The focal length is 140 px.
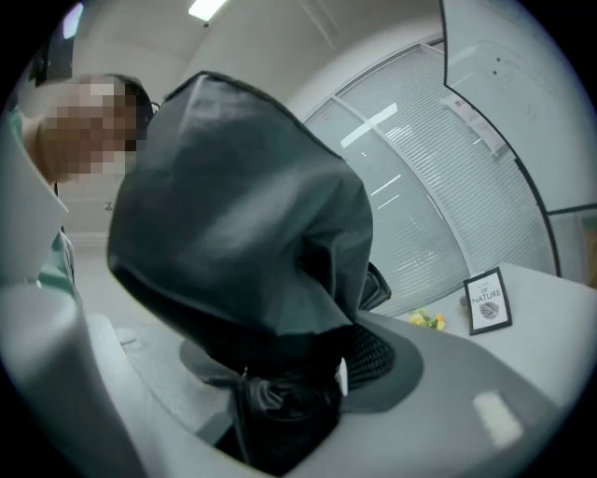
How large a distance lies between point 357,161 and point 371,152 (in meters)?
0.109

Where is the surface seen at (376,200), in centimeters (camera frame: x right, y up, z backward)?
(46.9, 22.8, -78.9)

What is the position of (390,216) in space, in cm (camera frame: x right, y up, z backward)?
(53.2, 12.5, -74.1)

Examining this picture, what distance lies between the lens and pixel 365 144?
80.9cm

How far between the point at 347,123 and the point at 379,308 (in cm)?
132.8

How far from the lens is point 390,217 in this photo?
0.741 m

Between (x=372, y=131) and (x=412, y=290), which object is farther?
(x=372, y=131)

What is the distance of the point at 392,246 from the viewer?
0.736 m

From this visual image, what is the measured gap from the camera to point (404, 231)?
695 mm

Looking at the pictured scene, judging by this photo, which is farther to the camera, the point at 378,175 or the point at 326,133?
the point at 326,133

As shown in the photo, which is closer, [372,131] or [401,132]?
[401,132]

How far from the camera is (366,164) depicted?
0.815 metres

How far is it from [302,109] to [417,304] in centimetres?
186.1

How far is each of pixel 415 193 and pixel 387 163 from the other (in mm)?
252

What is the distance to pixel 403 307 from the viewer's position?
2.213 feet

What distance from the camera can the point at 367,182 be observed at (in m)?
0.814

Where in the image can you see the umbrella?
[243, 233]

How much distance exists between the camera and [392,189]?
2.390ft
